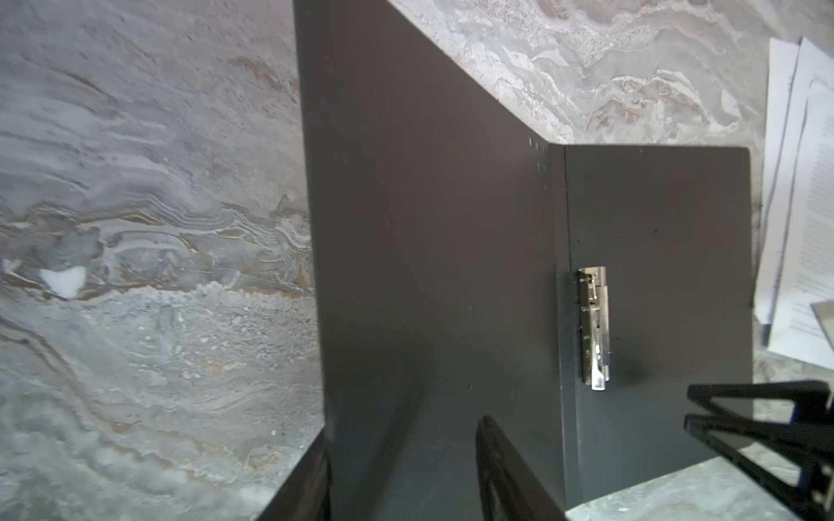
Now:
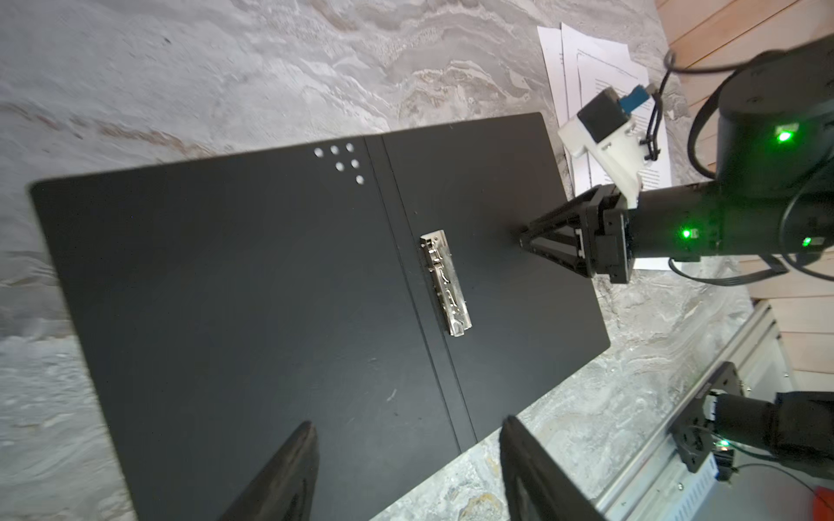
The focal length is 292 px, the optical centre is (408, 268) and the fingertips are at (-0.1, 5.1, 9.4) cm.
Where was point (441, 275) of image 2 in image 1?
[594, 317]
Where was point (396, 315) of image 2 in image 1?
[533, 345]
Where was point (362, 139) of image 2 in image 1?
[547, 145]
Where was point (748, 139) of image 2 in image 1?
out of view
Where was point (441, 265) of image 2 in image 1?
[596, 306]
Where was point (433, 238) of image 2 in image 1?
[593, 274]
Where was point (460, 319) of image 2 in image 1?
[602, 372]
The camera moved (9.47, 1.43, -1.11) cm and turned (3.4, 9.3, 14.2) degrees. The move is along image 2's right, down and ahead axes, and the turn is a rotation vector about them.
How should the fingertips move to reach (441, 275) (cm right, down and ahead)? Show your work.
In image 1: (594, 317)
Lens distortion: small
With the camera's turn undone = (594, 317) rotated by (-3.4, -9.3, -14.2) degrees = (542, 292)
Shift in x = 542 - 441 = 101 px
Pixels from centre = 542 - 408 = 134 px
Depth = (focal length * move right - pixels from centre * move ahead) / shift = (292 * 9.47 - 134 * (-1.11)) / 101 = (2765.24 - (-148.74)) / 101 = 2913.98 / 101 = 28.9 cm
Right of the camera = (x - centre x) * depth / focal length = (441 - 408) * 28.9 / 292 = 3.3 cm
Down from the camera = (y - centre y) * depth / focal length = (275 - 268) * 28.9 / 292 = 0.7 cm
Offset = (right, down, depth) - fingertips = (3.3, 0.7, 28.9) - (-0.1, 5.1, 9.4) = (3.4, -4.4, 19.5) cm
Between the fingers? no
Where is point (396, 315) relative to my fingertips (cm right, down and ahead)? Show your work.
In image 1: (533, 345)
Lens distortion: small
With the camera's turn undone = (533, 345) rotated by (-3.4, -9.3, -14.2) degrees = (498, 332)
Shift in x = 498 - 396 = 102 px
Pixels from centre = 498 - 408 = 90 px
Depth = (focal length * move right - pixels from centre * move ahead) / shift = (292 * 9.47 - 90 * (-1.11)) / 102 = (2765.24 - (-99.9)) / 102 = 2865.14 / 102 = 28.1 cm
Right of the camera: about -1.1 cm
Down from the camera: about 4.2 cm
Offset = (right, down, depth) - fingertips = (-1.1, 4.2, 28.1) - (-0.1, 5.1, 9.4) = (-1.0, -0.9, 18.7) cm
Between the fingers? no
